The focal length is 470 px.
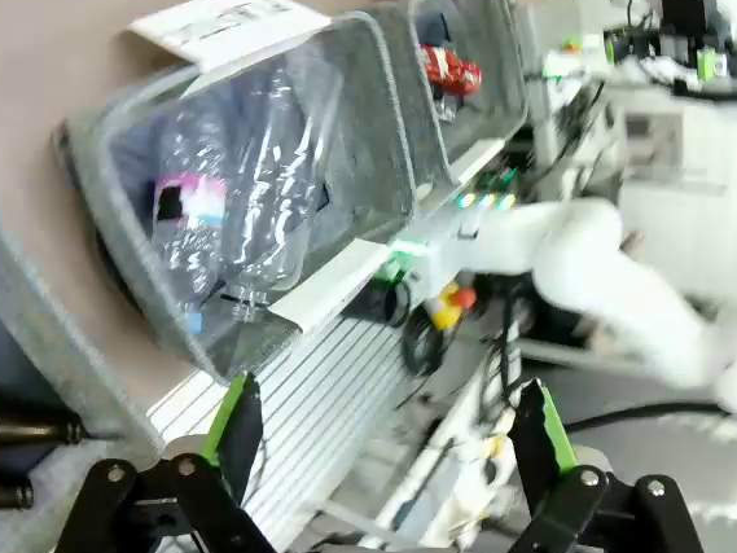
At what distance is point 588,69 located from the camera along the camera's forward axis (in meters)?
1.55

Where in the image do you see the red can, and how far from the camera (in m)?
(450,69), 0.601 m

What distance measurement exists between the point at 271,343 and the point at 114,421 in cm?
14.0

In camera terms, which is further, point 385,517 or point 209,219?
point 385,517

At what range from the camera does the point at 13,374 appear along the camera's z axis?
0.866 ft

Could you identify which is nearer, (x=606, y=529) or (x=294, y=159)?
(x=606, y=529)

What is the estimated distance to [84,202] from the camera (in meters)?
0.30

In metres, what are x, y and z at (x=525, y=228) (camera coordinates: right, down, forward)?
(0.243, -0.074, 0.700)

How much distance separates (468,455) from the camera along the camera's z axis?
39.83 inches

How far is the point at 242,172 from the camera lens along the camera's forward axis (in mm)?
361

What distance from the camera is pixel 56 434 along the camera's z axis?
27.2 cm

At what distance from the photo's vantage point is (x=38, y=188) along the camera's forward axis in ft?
0.89

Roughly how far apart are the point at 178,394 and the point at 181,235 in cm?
16.0

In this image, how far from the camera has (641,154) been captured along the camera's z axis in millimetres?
2301

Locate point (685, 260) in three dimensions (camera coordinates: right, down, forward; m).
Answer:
(2.160, -0.108, 2.692)

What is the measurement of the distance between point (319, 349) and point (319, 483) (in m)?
0.26

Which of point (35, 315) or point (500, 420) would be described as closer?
point (35, 315)

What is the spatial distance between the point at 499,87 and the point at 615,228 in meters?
0.29
